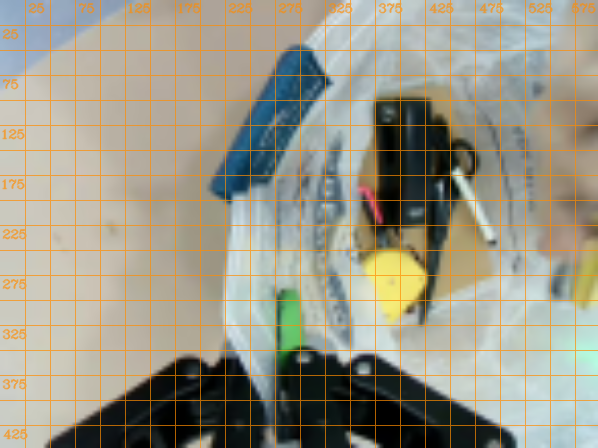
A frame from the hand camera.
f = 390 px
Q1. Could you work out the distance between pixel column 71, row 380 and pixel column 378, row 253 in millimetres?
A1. 328 mm

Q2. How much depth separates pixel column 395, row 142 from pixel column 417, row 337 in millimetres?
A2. 47 mm

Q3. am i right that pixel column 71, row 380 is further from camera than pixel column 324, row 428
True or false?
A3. True

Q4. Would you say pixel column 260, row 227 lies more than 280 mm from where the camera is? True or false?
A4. False

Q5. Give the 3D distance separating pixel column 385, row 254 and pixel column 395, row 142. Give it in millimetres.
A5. 93 mm

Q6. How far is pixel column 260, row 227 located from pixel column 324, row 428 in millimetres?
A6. 68 mm

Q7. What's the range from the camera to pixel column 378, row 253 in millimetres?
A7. 317 mm

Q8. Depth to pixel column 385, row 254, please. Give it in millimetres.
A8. 318 mm

